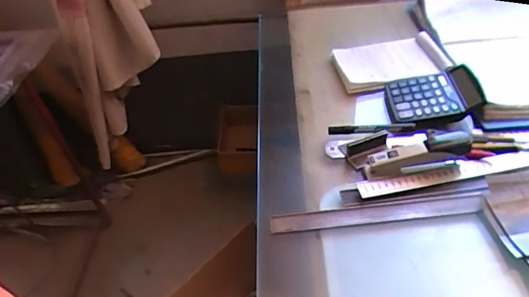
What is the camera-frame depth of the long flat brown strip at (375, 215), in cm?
57.6
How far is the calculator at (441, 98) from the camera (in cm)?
76.5
